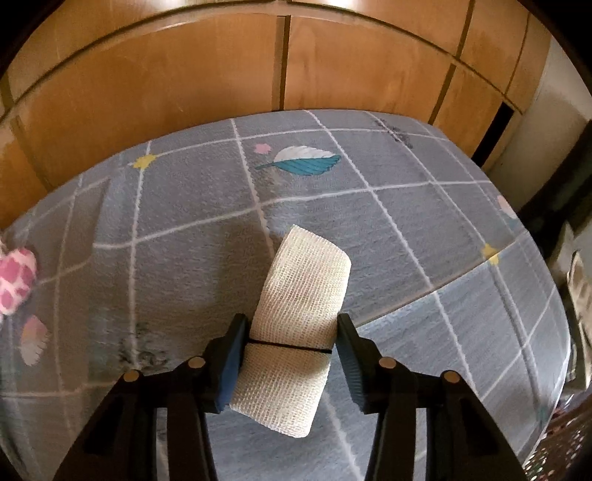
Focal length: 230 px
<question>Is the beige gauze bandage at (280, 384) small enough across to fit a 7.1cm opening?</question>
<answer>yes</answer>
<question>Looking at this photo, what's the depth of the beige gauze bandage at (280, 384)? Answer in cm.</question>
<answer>around 9.1cm</answer>
